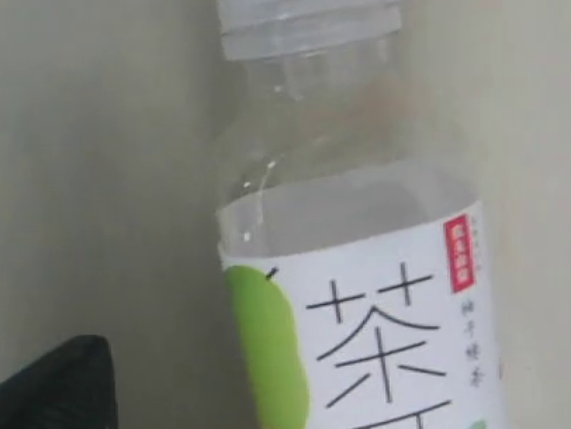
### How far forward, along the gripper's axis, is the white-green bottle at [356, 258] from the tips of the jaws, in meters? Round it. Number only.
0.03

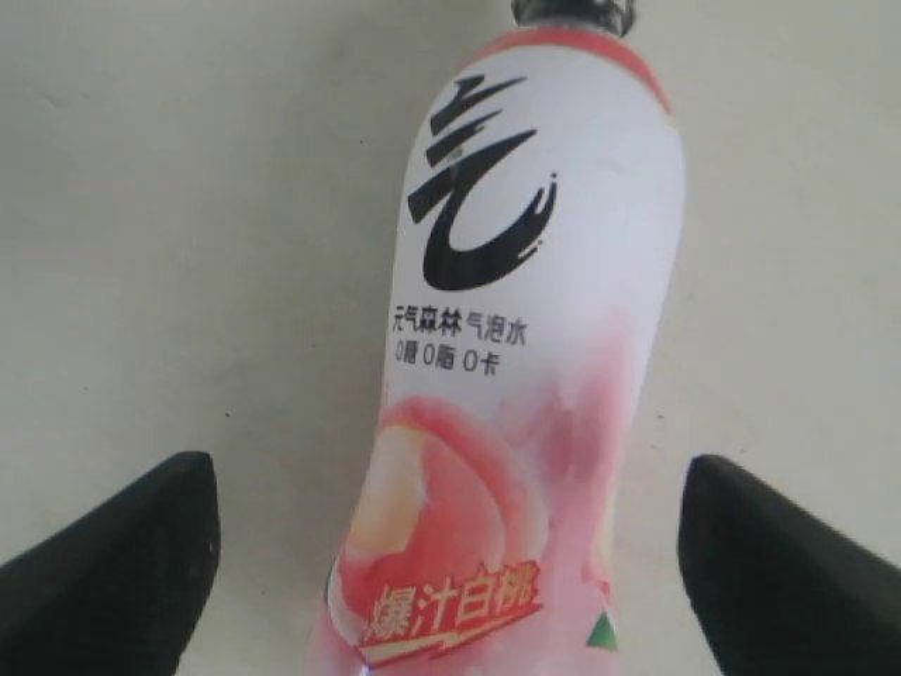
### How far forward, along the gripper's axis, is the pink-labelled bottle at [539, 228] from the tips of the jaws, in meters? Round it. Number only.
0.03

